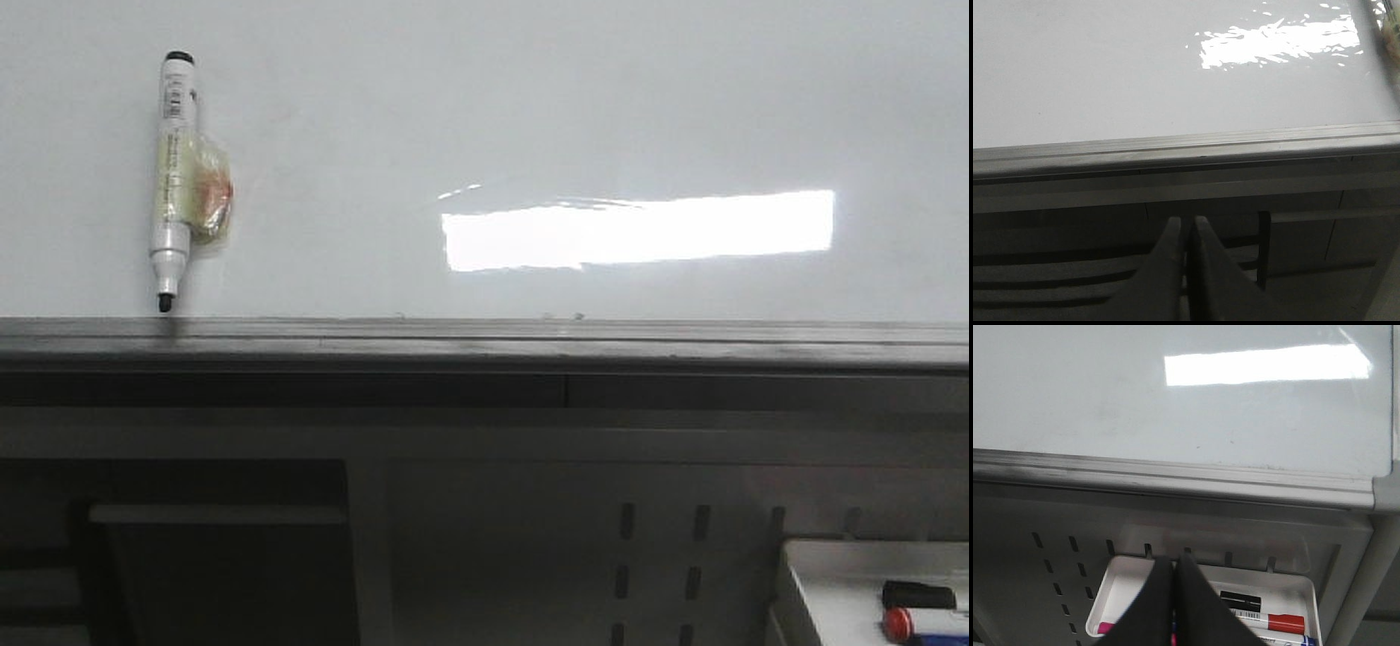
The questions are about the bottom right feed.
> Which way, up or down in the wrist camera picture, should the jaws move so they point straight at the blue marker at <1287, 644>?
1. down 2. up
1
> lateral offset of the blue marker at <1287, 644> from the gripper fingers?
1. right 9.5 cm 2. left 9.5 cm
1
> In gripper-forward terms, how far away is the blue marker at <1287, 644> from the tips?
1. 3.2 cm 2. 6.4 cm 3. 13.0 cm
3
